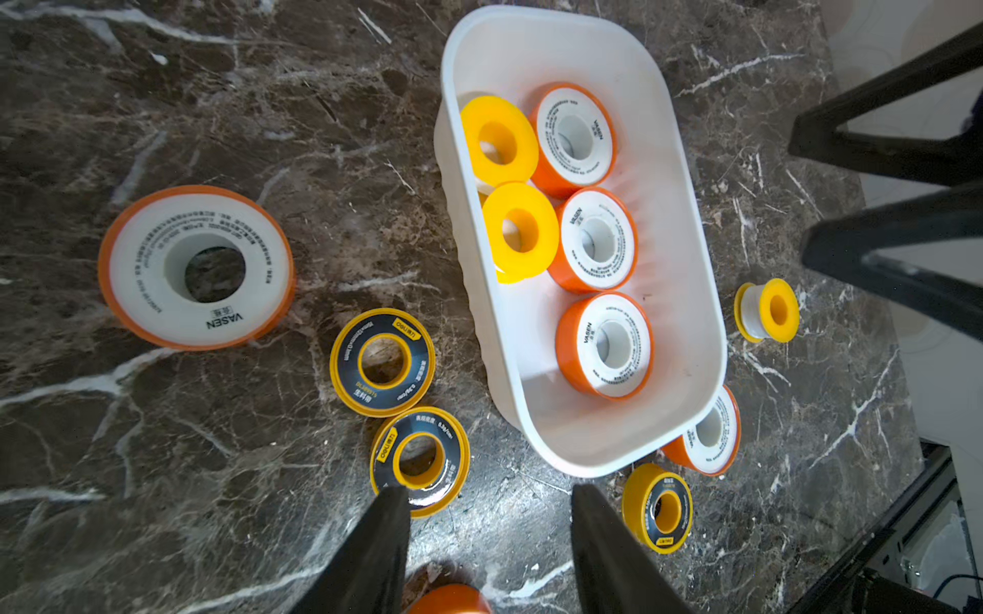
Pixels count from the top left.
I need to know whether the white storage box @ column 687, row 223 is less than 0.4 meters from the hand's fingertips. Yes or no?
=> yes
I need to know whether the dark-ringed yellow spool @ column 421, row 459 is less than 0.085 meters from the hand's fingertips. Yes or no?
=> no
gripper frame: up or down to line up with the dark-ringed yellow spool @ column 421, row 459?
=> down
